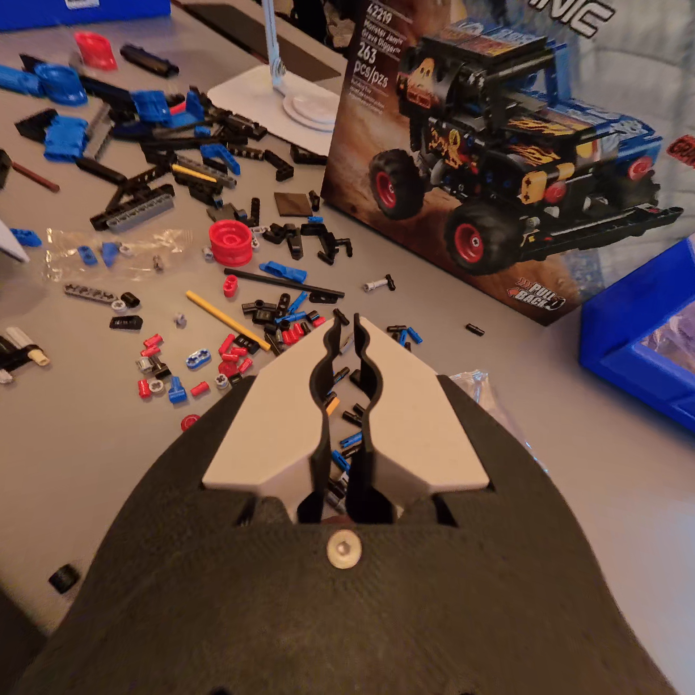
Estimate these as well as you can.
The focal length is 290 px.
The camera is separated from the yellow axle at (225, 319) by 0.204 m.
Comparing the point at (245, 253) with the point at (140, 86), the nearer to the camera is the point at (245, 253).
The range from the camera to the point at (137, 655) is 0.039 m.
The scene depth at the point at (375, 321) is 0.243 m.
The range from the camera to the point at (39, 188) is 0.224 m.
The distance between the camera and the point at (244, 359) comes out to 0.197 m.
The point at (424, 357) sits 0.236 m from the camera.
